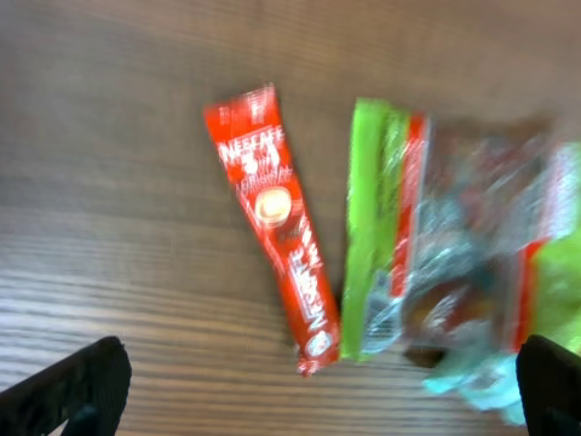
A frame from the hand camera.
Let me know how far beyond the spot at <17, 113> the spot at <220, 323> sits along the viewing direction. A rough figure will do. 41 millimeters
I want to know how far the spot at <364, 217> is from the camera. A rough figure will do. 212 millimeters
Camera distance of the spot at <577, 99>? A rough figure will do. 216 millimeters
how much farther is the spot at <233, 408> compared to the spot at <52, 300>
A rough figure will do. 33 millimeters
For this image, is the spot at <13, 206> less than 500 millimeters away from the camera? Yes
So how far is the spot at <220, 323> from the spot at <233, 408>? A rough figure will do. 60 millimeters
